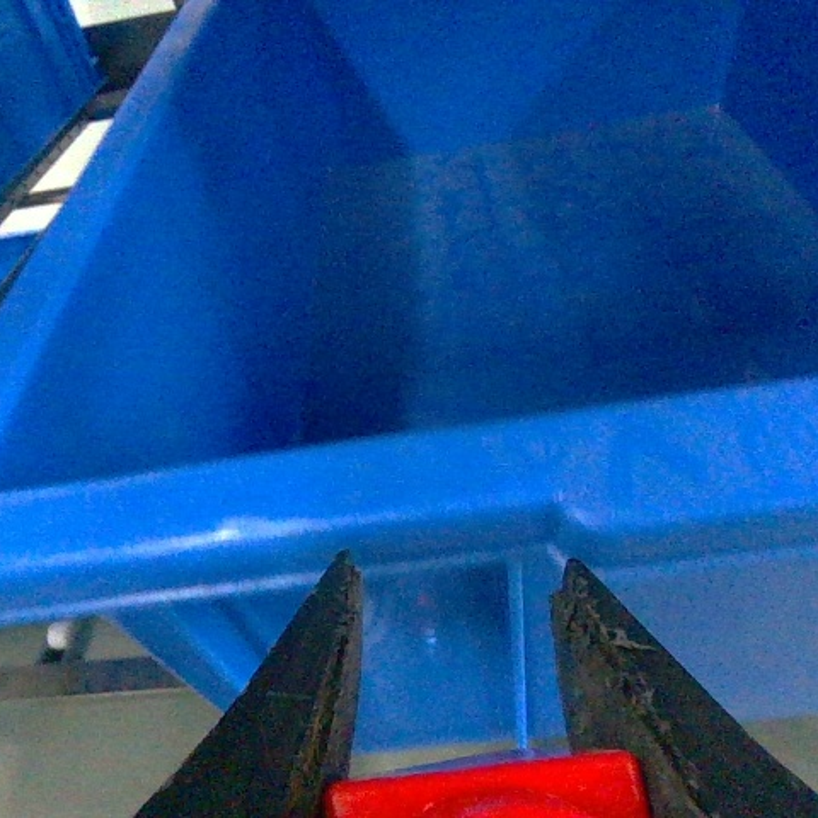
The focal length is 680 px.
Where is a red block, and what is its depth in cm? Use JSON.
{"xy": [484, 786], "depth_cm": 6.7}
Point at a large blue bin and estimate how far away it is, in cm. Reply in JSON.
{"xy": [348, 495], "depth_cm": 11.1}
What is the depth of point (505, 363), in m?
0.371
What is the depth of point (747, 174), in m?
0.443
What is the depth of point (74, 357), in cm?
16.2
